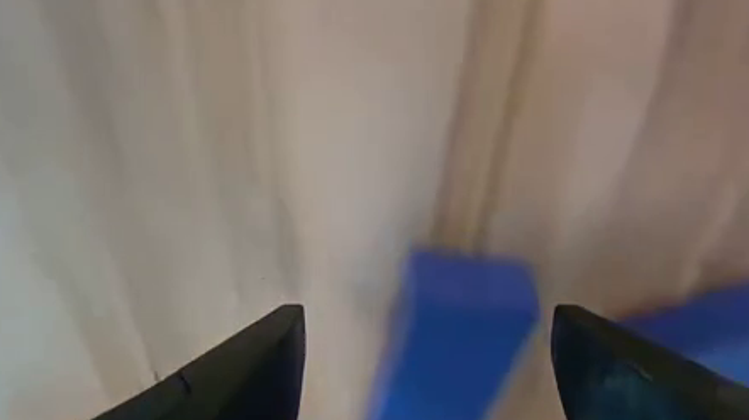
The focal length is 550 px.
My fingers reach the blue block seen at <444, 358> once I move 3 millimeters to the right, 11 millimeters down and 8 millimeters forward.
